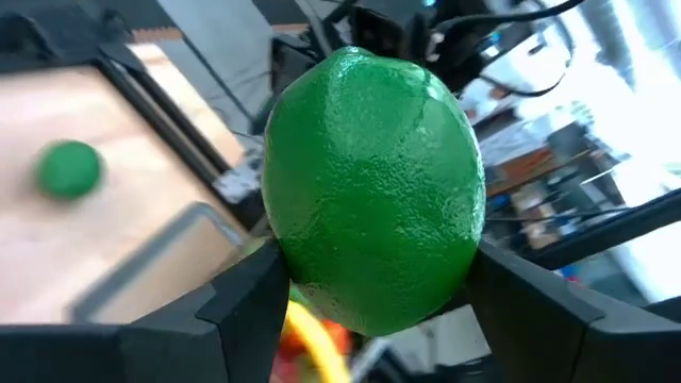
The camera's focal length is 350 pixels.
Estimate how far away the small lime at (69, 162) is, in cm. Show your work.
Actual span ≈ 7.3 cm
Endpoints: (69, 140), (69, 199)
Span in the image = 199 - 140 = 59 px
Depth = focal length × actual span / span in the image = 350 × 7.3 / 59 = 43.3 cm
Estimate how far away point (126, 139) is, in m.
0.552
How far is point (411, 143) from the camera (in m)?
0.080
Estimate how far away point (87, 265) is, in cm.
42.3
